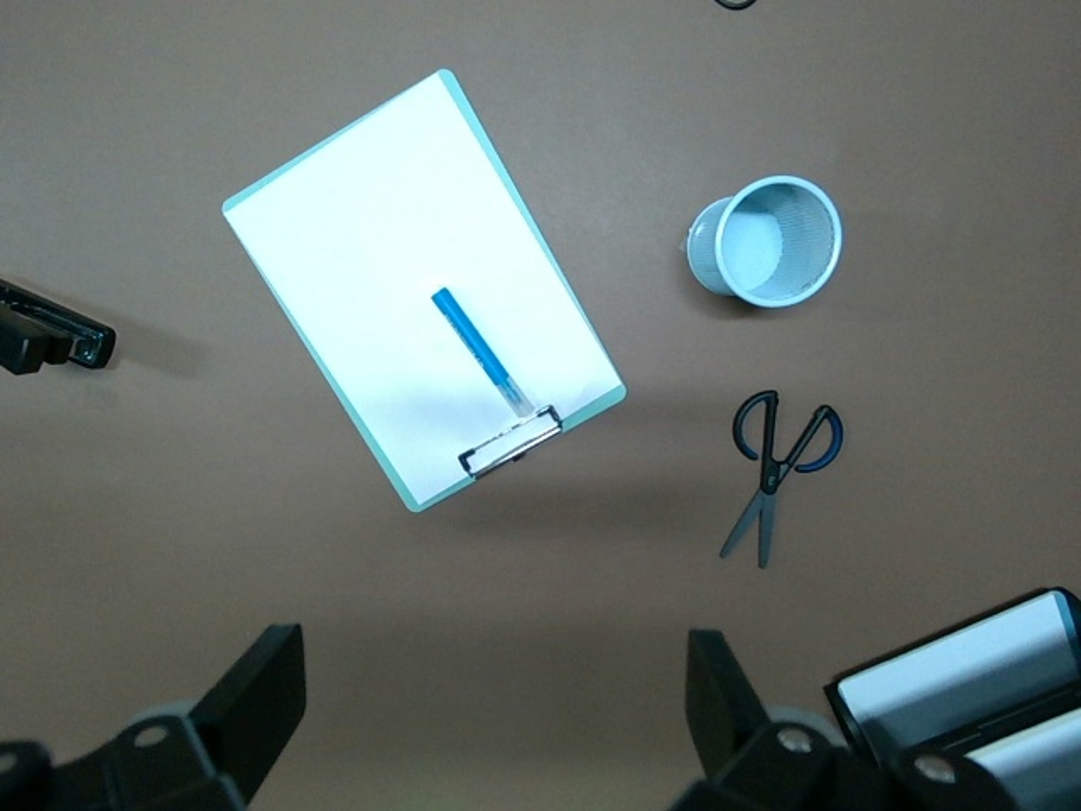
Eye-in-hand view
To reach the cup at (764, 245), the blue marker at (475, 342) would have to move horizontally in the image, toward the right.
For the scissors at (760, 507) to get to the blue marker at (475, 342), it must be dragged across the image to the left.
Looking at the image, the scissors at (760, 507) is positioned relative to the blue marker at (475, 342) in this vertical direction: down.
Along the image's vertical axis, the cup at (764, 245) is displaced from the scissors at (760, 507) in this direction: up.
